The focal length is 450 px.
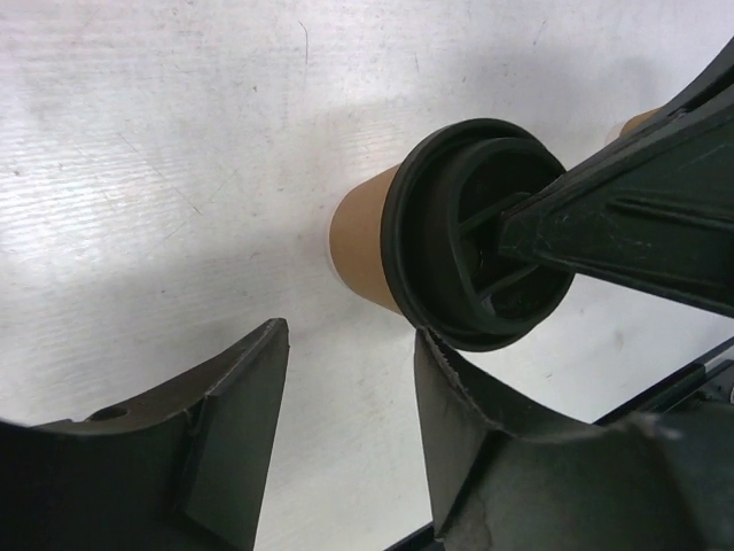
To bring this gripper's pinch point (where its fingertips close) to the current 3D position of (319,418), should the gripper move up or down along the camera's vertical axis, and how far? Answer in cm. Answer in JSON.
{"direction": "down", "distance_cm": 5.7}

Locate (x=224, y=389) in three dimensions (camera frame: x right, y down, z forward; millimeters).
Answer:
(-28, 21, 88)

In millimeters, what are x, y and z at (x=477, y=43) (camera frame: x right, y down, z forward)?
(71, -149, 281)

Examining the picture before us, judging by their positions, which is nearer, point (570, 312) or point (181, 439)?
point (181, 439)

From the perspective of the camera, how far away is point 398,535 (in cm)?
27.4

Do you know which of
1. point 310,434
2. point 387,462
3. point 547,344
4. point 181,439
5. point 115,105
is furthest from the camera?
point 547,344

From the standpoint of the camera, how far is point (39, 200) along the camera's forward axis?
7.05 inches

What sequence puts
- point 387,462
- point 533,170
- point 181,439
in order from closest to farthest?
point 181,439
point 533,170
point 387,462

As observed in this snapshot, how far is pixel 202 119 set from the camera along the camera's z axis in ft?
0.678

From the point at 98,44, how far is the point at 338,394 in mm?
198

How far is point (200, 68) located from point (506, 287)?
166 millimetres

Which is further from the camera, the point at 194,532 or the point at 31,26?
the point at 31,26

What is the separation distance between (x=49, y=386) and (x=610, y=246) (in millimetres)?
218

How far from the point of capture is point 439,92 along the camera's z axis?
26.9 cm

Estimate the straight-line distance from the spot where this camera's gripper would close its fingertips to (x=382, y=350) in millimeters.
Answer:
115

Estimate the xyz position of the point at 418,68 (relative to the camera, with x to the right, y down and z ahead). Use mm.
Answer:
(31, -123, 261)

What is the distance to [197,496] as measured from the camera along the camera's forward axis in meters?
0.073

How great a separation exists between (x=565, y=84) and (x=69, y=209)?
1.049 feet

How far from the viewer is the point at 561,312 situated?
0.333 metres

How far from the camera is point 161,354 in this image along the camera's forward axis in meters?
0.204

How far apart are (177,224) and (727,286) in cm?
20.7

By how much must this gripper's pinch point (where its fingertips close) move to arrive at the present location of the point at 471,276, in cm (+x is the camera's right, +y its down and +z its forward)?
(4.1, -1.9, 0.3)

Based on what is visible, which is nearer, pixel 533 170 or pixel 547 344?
pixel 533 170

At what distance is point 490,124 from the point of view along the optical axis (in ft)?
0.543

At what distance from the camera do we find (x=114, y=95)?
0.189m

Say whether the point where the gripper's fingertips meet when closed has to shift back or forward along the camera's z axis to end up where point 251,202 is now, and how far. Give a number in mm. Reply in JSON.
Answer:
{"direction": "forward", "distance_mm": 71}

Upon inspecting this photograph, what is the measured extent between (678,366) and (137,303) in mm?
458
